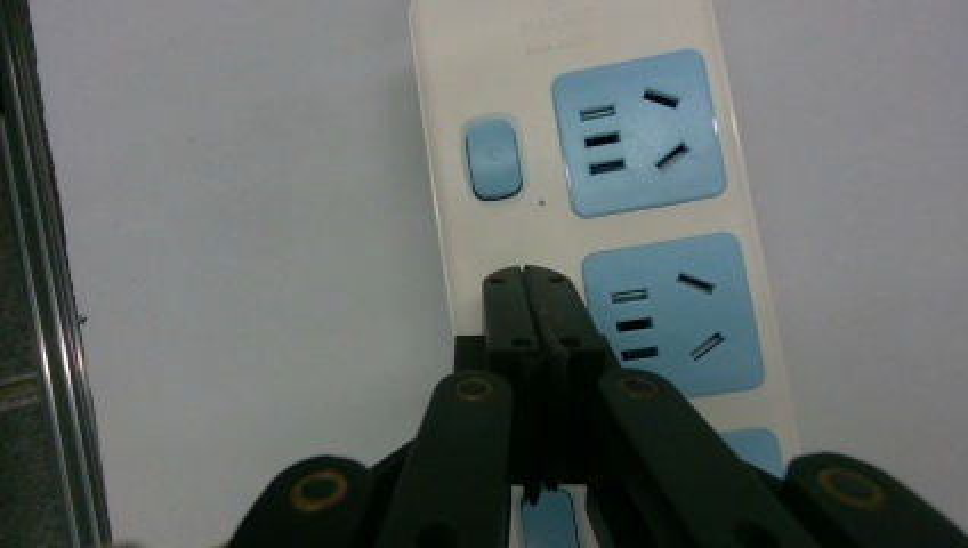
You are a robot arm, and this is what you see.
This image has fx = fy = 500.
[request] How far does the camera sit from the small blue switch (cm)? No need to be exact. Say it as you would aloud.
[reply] Eleven centimetres
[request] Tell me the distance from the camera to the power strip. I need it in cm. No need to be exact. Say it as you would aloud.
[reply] Eleven centimetres
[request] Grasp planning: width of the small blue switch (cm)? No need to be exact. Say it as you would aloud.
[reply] One centimetre
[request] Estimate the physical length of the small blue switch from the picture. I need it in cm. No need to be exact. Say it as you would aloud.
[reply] Two centimetres
